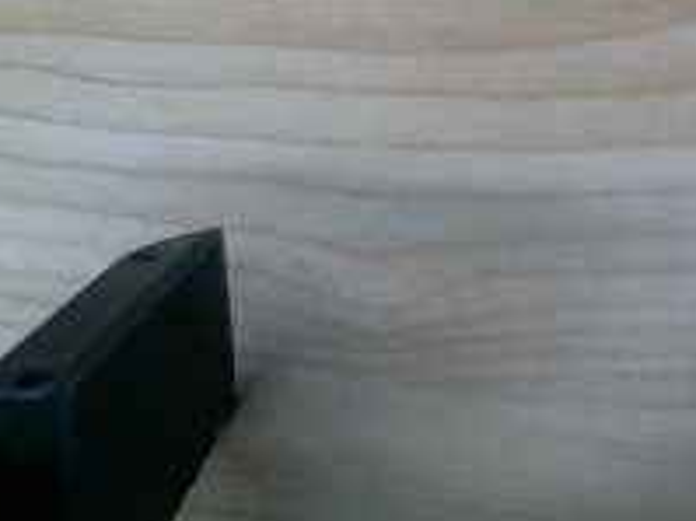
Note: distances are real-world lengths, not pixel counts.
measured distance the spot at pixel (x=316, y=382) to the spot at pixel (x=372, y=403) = 0.8 centimeters
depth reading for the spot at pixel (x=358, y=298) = 11.1 centimeters
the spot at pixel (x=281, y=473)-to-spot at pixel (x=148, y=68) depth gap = 3.2 centimeters
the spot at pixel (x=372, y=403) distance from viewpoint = 10.4 centimeters
